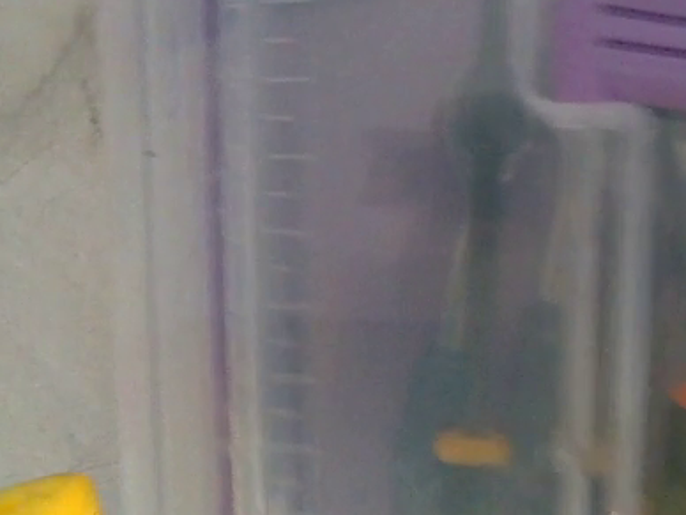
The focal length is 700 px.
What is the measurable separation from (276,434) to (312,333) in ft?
0.118

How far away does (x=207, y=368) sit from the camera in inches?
9.19

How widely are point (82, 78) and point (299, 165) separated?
76 mm

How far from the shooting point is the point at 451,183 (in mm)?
211

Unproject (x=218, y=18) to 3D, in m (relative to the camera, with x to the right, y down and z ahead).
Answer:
(-0.038, -0.074, 0.219)

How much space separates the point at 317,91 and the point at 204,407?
0.361 ft

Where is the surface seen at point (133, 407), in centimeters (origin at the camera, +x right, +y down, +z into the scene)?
(-7.0, 5.1, 24.0)

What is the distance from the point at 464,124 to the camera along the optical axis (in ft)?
0.687

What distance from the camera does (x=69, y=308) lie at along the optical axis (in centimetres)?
24.0

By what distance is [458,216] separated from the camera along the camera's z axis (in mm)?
211

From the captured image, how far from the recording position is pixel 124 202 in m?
0.232

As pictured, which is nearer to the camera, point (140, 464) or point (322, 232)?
point (322, 232)

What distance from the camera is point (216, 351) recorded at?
0.761ft

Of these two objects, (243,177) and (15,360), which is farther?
(15,360)

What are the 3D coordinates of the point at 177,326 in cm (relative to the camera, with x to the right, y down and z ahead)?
(-5.4, 2.3, 23.4)

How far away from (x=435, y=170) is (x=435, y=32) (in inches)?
1.64

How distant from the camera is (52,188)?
0.773 feet

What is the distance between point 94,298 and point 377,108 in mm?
113

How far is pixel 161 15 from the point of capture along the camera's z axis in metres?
0.222

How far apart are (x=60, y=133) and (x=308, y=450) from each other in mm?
131

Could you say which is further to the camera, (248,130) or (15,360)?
(15,360)
